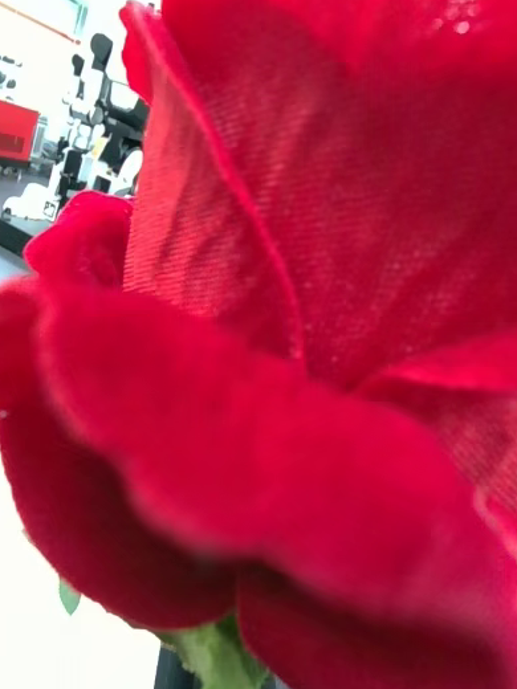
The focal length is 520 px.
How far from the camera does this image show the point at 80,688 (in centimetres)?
41.4

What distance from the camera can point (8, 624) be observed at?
437 mm

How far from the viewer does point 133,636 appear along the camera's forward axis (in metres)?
0.47

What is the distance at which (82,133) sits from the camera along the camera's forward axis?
2.12 meters
